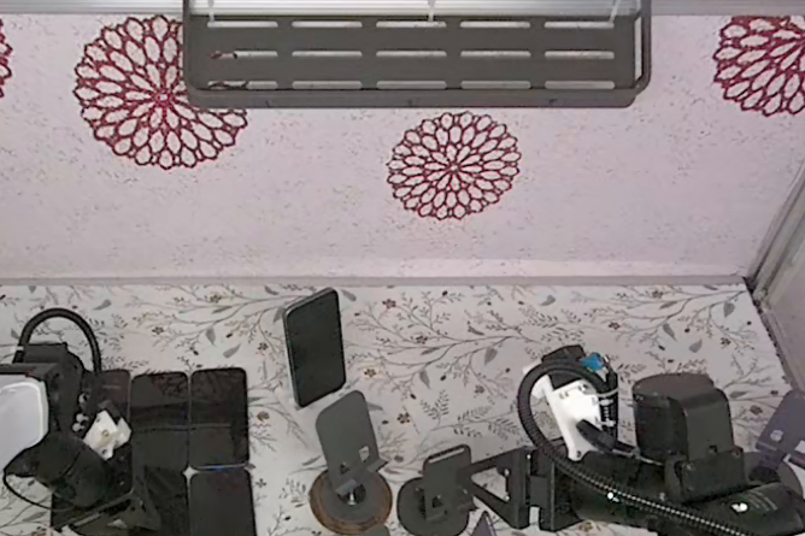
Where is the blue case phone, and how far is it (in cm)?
(217, 411), 110.1 cm
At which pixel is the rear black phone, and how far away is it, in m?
(313, 330), 1.005 m
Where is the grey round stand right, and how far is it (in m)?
(794, 431), 0.982 m
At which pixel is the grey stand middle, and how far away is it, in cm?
(438, 505), 96.3 cm
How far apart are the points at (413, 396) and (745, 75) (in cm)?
54.2
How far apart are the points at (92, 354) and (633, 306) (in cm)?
72.2
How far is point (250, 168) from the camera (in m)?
1.146
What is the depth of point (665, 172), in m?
1.159
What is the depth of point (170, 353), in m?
1.167
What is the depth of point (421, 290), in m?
1.243
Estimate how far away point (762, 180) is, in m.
1.167
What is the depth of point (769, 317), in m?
1.272
